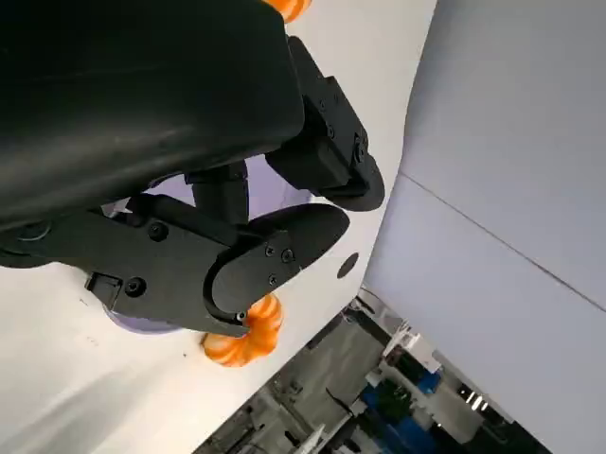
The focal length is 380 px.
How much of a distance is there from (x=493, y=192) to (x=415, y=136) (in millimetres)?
136

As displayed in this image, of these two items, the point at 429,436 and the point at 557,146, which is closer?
the point at 557,146

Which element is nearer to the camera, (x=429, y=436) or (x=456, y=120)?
(x=456, y=120)

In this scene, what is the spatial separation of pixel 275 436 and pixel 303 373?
1.555 feet

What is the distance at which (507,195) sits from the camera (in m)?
0.483

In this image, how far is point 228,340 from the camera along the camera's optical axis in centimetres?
43.5

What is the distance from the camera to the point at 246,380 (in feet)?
2.030

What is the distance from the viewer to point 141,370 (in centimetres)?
36.6

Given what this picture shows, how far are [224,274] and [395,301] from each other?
75.3cm

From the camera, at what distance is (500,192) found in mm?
488

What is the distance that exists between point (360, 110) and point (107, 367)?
347 mm

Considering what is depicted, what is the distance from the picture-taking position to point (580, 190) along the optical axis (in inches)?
16.22

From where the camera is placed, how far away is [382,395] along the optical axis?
3752mm

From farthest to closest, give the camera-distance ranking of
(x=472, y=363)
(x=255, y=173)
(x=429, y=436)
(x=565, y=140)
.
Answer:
(x=429, y=436) → (x=472, y=363) → (x=565, y=140) → (x=255, y=173)

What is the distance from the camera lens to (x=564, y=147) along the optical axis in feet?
1.318

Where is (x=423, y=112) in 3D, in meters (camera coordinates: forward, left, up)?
(0.513, -0.159, 0.161)

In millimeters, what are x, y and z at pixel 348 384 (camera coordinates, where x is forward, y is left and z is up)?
(3949, -431, -1668)

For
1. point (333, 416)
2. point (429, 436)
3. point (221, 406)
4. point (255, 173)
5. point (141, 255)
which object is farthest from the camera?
point (333, 416)

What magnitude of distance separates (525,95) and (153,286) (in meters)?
0.450

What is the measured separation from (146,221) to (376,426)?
13.775 feet

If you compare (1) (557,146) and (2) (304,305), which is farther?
(2) (304,305)

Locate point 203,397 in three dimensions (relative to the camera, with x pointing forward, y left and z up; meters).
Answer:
(0.520, 0.147, -0.239)

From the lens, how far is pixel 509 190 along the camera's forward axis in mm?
476
